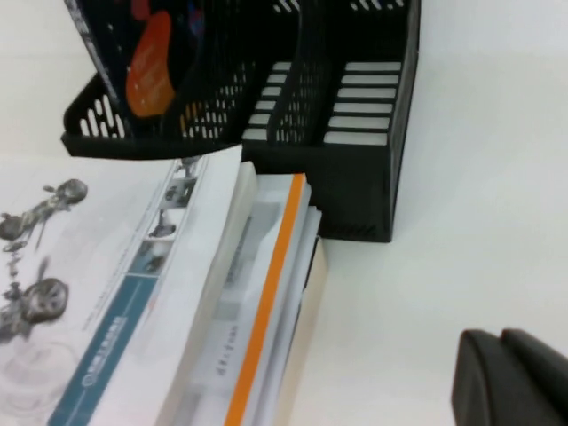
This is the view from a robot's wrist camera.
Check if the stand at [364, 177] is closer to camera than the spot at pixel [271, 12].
yes

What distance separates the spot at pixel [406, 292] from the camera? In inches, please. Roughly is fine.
15

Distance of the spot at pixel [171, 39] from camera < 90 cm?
yes

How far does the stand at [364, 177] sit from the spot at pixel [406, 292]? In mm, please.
88

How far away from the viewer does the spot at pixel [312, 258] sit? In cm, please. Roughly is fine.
37

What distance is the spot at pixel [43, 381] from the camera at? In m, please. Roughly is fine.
0.28

